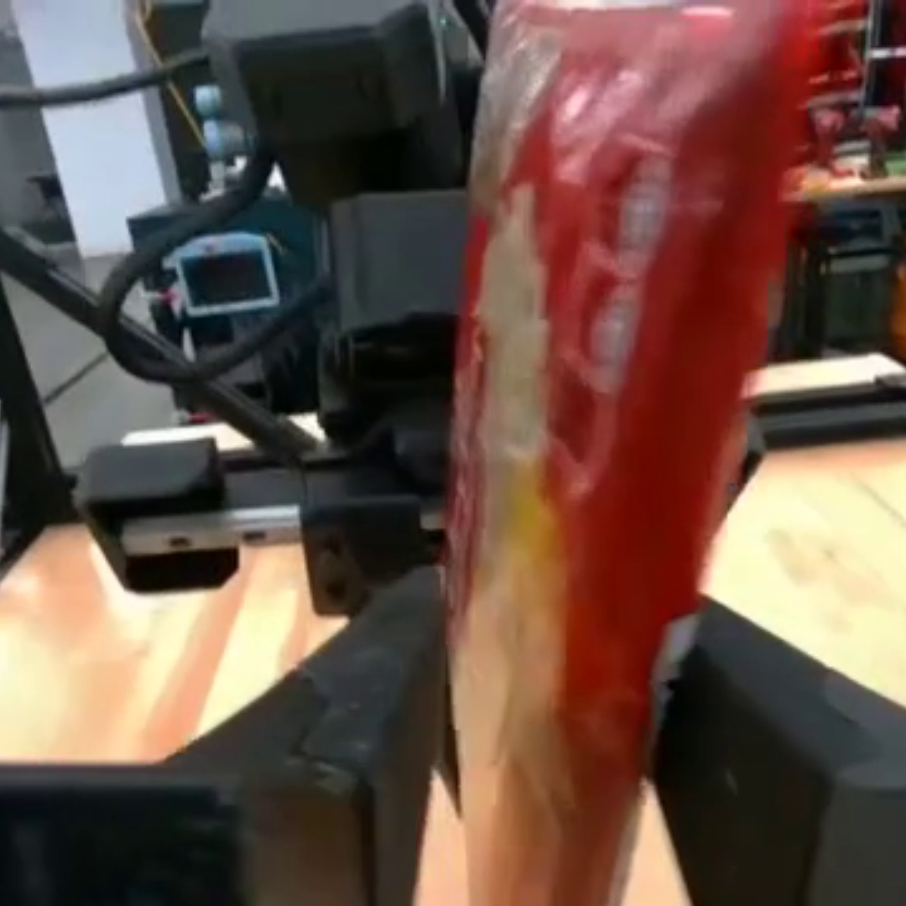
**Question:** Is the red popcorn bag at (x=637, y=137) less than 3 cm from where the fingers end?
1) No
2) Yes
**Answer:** 1) No

